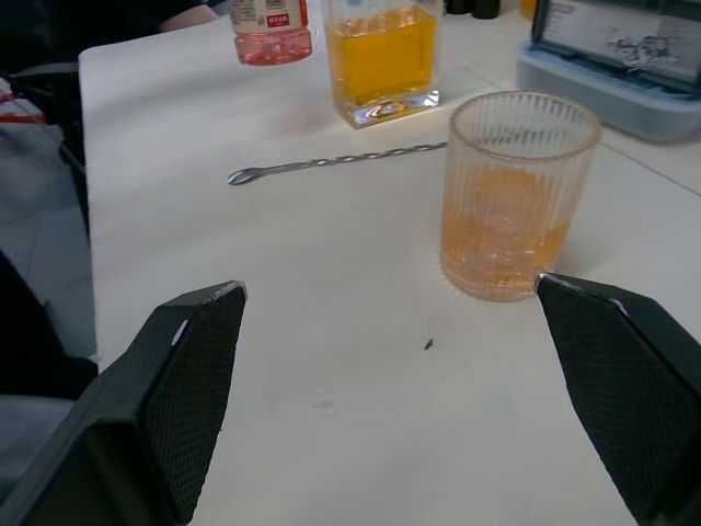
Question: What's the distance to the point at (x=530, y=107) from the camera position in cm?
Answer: The scene depth at the point at (x=530, y=107) is 22.7 centimeters.

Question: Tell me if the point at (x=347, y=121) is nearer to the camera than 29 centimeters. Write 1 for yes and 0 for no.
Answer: 0

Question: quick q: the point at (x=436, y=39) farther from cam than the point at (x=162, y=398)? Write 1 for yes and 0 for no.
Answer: 1

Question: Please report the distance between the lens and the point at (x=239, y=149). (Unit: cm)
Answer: The z-distance from the camera to the point at (x=239, y=149) is 37.3 centimeters.

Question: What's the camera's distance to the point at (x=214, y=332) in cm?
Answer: In camera coordinates, the point at (x=214, y=332) has a depth of 8.1 centimeters.

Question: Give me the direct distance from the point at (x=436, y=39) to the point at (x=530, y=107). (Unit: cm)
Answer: The direct distance between the point at (x=436, y=39) and the point at (x=530, y=107) works out to 17.4 centimeters.

